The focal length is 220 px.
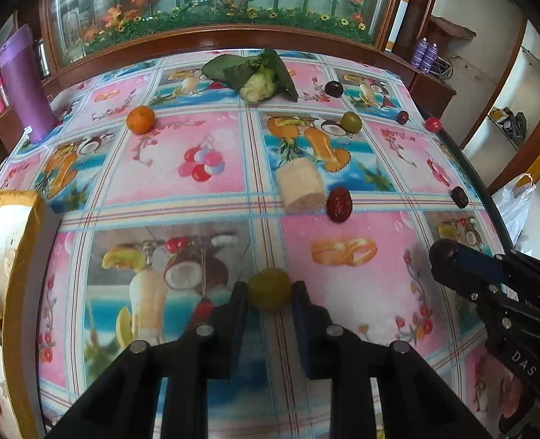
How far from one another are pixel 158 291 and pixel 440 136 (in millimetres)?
458

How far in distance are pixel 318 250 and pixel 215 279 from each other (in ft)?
0.229

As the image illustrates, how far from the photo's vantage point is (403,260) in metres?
0.151

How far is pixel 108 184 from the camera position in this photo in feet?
0.521

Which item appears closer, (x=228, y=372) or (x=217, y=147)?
(x=228, y=372)

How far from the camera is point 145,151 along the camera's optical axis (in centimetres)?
18.3

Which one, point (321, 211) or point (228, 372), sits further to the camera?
point (321, 211)

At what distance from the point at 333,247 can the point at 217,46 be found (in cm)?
108.9

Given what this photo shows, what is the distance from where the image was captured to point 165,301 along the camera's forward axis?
11.7cm

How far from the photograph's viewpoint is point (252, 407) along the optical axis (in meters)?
0.090

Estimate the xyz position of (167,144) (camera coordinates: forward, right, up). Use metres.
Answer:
(0.190, -0.098, 0.073)

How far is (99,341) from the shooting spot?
9.4cm

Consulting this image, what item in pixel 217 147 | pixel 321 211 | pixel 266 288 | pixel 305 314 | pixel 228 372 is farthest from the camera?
pixel 217 147

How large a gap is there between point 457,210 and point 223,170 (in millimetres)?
260

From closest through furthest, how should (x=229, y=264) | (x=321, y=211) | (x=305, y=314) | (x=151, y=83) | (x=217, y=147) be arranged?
(x=305, y=314) → (x=229, y=264) → (x=321, y=211) → (x=217, y=147) → (x=151, y=83)

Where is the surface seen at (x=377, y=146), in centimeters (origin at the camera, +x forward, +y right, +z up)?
(22.8, 12.4, 8.6)

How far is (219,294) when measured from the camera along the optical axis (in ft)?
0.407

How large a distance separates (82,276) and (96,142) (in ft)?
0.543

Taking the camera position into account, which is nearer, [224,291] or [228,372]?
[228,372]

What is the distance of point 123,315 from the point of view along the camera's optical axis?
107mm

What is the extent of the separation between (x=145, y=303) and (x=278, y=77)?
0.262m

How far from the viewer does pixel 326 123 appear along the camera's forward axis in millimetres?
239

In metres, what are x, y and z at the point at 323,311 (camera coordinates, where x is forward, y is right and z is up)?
(0.087, 0.023, -0.039)
